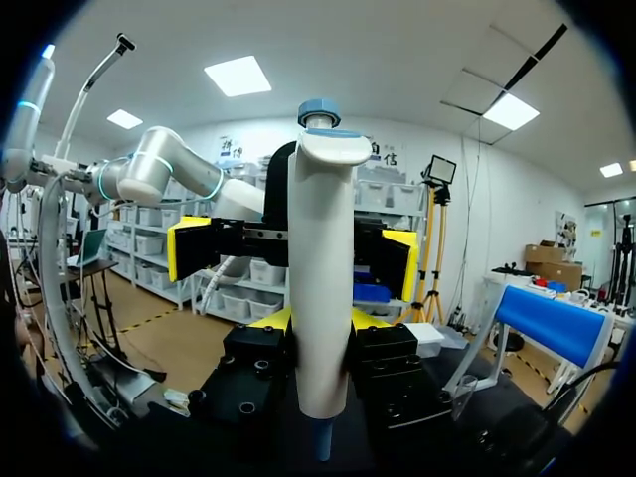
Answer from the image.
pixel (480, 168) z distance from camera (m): 2.19
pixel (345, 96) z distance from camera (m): 2.00
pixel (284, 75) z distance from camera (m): 1.67
